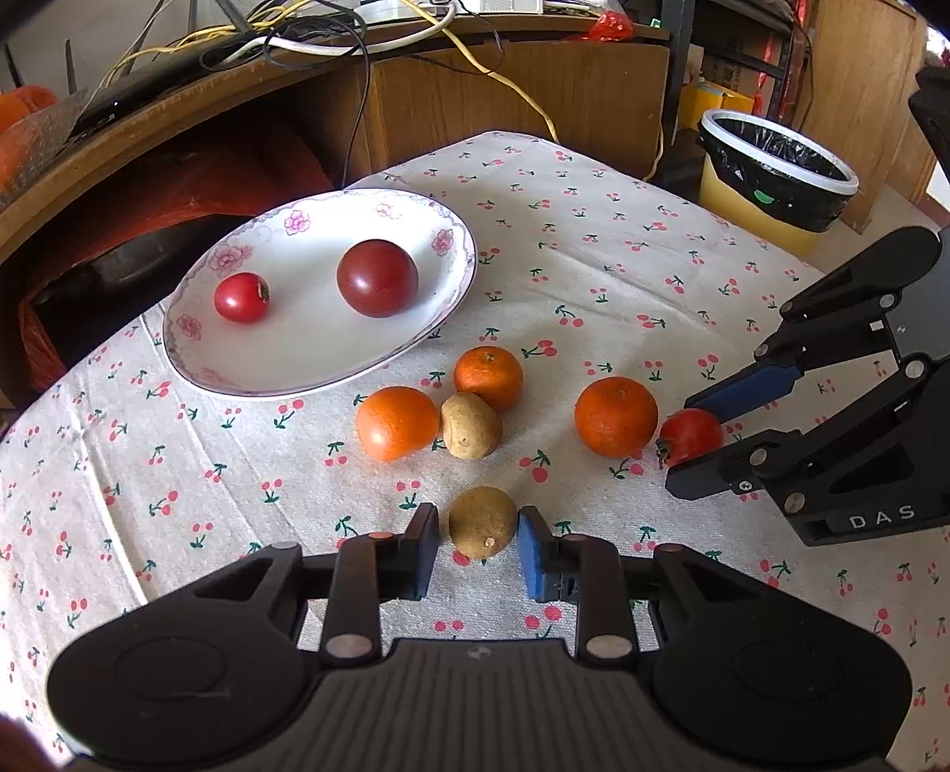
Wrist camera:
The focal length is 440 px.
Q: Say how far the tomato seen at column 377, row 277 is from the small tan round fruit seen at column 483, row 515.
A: roughly 12.5cm
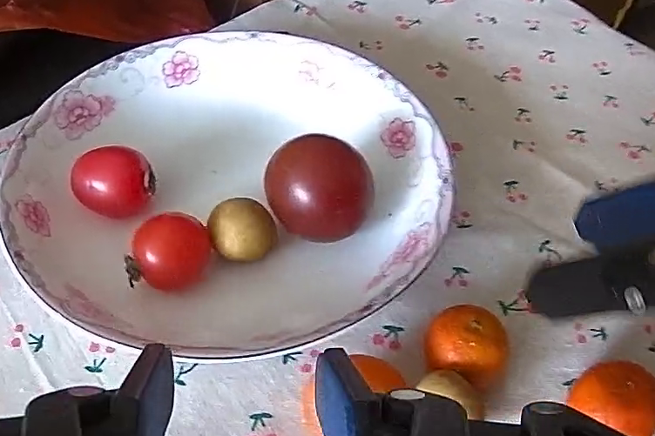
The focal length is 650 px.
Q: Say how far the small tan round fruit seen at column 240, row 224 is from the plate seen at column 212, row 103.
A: roughly 9.3cm
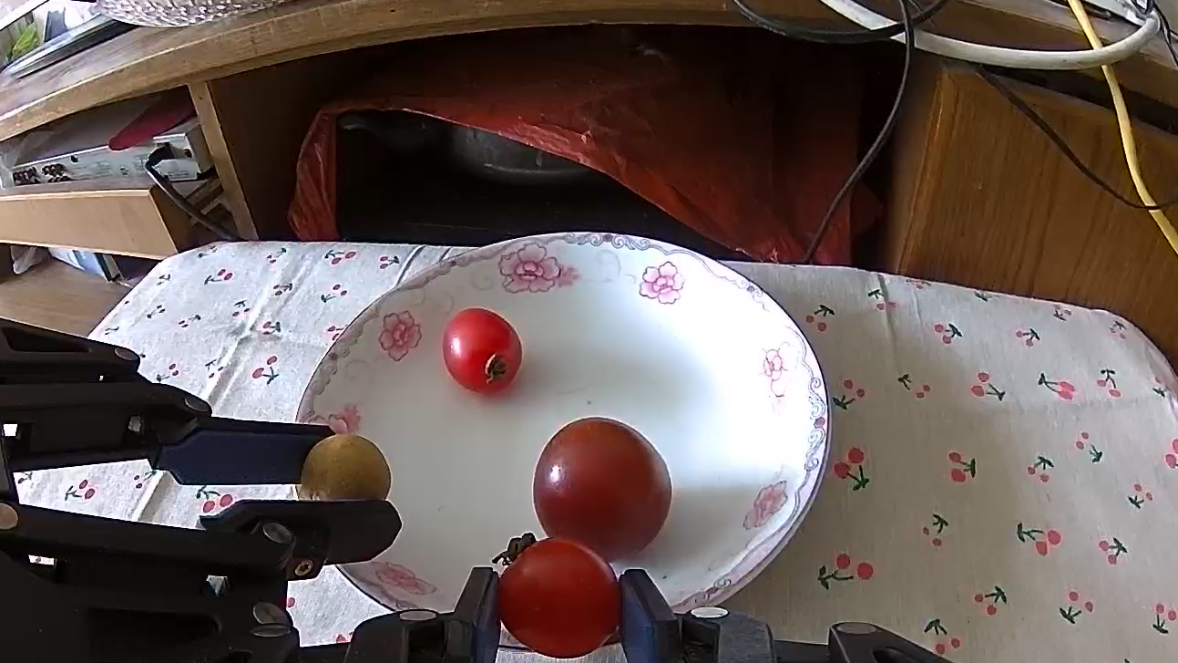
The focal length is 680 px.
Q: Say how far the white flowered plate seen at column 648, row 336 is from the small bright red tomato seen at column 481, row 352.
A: roughly 6.9cm
